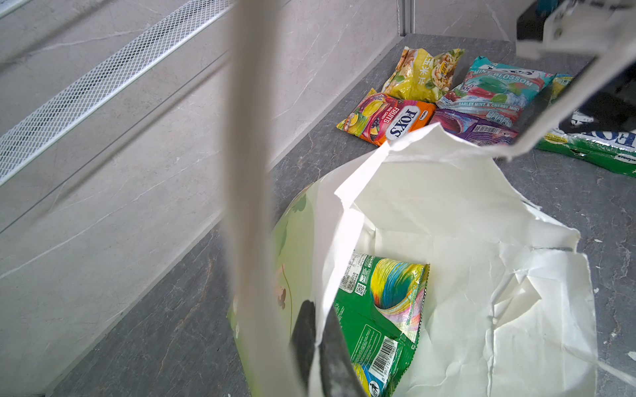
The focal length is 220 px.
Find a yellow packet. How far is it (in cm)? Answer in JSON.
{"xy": [420, 80], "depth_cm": 46.2}
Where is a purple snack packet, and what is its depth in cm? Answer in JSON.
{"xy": [480, 131], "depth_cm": 37.4}
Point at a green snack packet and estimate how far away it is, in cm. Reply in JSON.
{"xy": [381, 294], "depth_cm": 26.2}
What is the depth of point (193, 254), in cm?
46.9
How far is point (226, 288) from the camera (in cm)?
40.1
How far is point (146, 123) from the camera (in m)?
0.361
